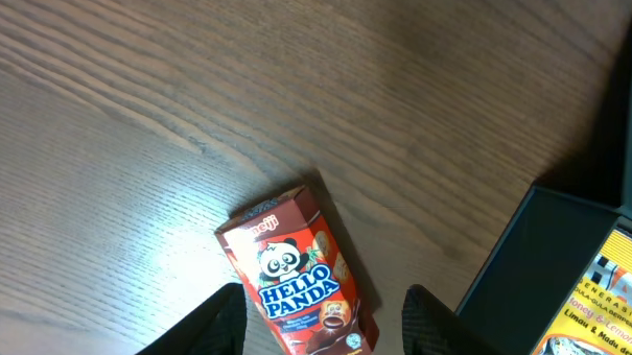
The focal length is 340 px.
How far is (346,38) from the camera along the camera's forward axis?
0.26 meters

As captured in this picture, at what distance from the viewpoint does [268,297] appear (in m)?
0.25

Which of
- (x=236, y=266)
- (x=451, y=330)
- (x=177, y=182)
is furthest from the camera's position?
(x=177, y=182)

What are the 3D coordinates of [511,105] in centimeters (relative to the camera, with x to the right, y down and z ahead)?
(16.0, -5.8, 27.3)

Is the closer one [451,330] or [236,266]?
[451,330]

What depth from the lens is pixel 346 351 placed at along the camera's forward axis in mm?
259

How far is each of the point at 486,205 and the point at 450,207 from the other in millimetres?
31

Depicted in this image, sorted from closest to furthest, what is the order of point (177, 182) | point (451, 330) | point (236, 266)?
point (451, 330), point (236, 266), point (177, 182)

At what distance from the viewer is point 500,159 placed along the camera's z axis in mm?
281

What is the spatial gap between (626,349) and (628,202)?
10.6 centimetres

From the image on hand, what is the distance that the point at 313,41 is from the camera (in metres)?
0.26

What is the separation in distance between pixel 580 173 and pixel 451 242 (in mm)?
125

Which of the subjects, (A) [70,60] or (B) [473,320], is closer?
(A) [70,60]

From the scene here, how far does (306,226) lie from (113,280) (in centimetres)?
17.8

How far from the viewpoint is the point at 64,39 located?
0.822 feet

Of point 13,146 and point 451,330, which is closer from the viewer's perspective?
point 451,330

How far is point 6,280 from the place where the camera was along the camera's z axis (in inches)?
11.09

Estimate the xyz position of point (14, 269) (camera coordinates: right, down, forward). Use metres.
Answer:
(-0.249, 0.076, 0.280)

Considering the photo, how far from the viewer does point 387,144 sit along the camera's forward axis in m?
0.27

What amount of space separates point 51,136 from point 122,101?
6.2 cm

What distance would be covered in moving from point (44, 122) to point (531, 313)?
1.267 feet

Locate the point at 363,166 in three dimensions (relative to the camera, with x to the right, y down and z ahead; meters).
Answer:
(0.038, -0.009, 0.277)

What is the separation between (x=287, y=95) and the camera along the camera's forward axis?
26.4 cm
